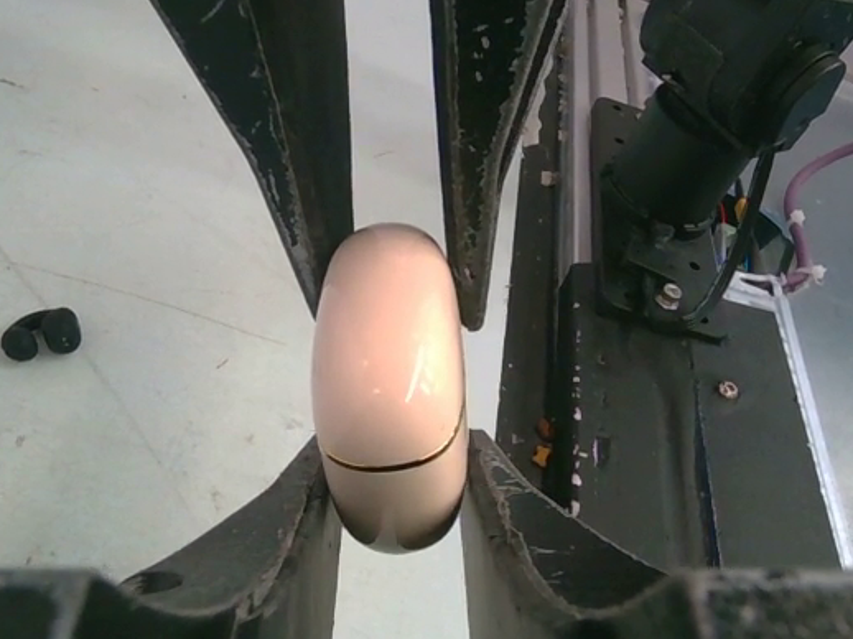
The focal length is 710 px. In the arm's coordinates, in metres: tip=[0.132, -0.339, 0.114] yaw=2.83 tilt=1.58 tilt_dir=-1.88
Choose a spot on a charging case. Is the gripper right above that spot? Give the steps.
Charging case: pixel (389, 386)
Where the gripper would land: (328, 618)
Error right in the picture ~ -0.013 m, ignoring height (the point only appears right of the landing spot because of the viewpoint)
Error up in the picture ~ -0.022 m, ignoring height (the point only appears above the landing spot because of the viewpoint)
Picture right, in the arm's axes = (cos(yaw), sin(yaw)) = (cos(2.83), sin(2.83)) = (-0.952, 0.307)
Picture up, in the arm's axes = (-sin(yaw), cos(yaw)) = (-0.307, -0.952)
Move = error right * picture right + error up * picture up = -0.013 * (-0.952, 0.307) + (-0.022) * (-0.307, -0.952) = (0.019, 0.017) m
New position = tip + move = (0.132, -0.339) + (0.019, 0.017) = (0.151, -0.322) m
Distance to move = sqrt(0.019**2 + 0.017**2) = 0.025 m
Lined up (within 0.02 m)? 0.025 >= 0.02, so no
